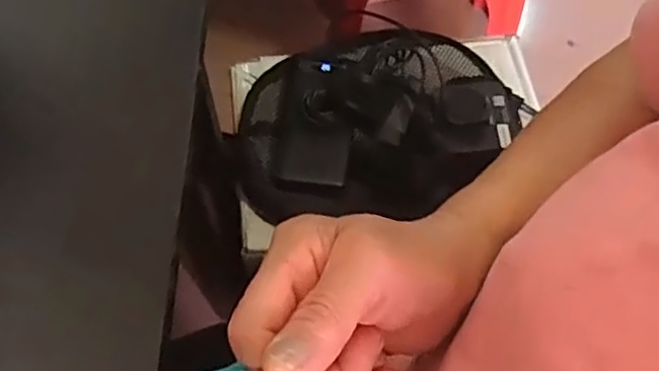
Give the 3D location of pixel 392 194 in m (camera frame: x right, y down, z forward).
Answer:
(0.060, 0.008, 0.609)

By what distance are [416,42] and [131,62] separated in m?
0.318

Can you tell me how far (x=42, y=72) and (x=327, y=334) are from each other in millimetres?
304

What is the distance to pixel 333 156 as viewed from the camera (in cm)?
61.0

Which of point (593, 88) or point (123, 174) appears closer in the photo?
point (593, 88)

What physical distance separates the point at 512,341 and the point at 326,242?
0.084m

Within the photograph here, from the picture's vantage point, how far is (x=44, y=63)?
433 millimetres

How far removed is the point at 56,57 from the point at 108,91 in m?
0.039

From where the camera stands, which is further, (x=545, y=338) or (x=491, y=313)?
(x=491, y=313)

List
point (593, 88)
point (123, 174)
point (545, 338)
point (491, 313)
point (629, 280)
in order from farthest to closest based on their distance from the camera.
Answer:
point (123, 174)
point (593, 88)
point (491, 313)
point (545, 338)
point (629, 280)

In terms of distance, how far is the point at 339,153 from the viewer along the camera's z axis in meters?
0.607

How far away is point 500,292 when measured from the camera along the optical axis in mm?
277

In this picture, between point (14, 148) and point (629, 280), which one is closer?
point (629, 280)

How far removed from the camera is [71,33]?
16.67 inches

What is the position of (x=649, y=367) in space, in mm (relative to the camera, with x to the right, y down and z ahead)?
(101, 57, 204)

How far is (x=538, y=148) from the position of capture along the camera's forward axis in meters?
0.343

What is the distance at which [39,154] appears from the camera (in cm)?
45.9

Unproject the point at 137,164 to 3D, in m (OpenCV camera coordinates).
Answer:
(-0.140, -0.015, 0.471)

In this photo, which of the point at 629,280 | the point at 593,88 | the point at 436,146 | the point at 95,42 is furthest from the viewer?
the point at 436,146

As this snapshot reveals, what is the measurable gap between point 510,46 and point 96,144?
0.460m

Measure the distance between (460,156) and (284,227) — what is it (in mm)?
355

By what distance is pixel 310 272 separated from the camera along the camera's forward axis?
0.262 meters

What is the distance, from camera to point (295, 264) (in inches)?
10.32
